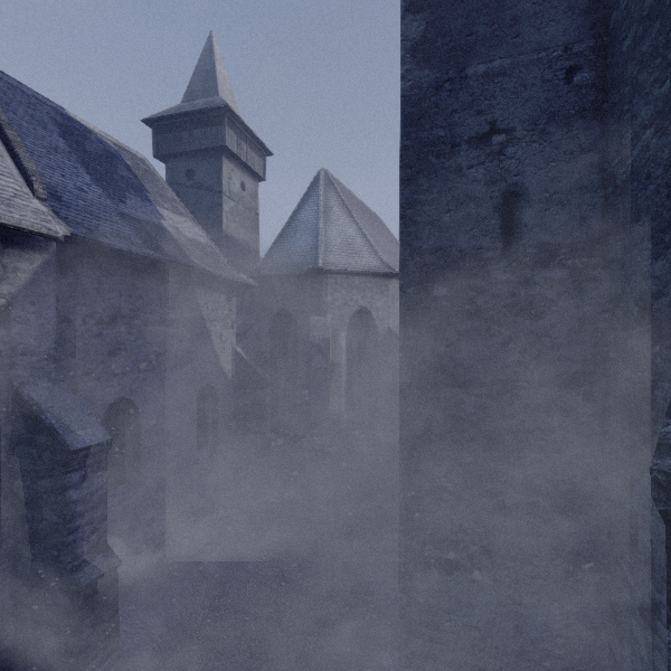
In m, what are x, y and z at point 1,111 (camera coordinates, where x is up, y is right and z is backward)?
(3.92, -5.84, -6.30)

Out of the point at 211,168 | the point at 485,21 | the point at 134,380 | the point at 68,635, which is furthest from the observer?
the point at 211,168

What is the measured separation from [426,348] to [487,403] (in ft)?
3.35

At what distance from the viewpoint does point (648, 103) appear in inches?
133

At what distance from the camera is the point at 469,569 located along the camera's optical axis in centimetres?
457

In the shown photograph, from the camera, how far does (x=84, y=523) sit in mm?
5250

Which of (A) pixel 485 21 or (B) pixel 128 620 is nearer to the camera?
(A) pixel 485 21

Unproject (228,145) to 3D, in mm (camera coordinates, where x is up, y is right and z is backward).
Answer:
(8298, -4673, -15704)

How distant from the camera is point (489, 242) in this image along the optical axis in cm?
460

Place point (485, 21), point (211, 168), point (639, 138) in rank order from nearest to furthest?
point (639, 138) → point (485, 21) → point (211, 168)

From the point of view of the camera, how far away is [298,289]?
11.8 metres

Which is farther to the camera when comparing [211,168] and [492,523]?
[211,168]

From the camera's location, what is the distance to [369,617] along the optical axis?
6624 millimetres

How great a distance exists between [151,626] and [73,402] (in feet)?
15.4

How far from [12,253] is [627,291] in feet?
26.7

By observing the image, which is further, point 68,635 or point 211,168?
point 211,168

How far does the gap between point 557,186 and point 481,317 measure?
5.98ft

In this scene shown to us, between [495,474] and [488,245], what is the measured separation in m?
2.92

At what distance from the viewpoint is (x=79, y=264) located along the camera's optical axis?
22.2ft

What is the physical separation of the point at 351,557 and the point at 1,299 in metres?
8.86

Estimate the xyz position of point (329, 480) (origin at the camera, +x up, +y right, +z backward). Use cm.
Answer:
(-418, -17, -1034)

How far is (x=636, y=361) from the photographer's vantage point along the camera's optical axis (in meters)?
3.55

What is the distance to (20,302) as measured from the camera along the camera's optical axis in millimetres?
5512
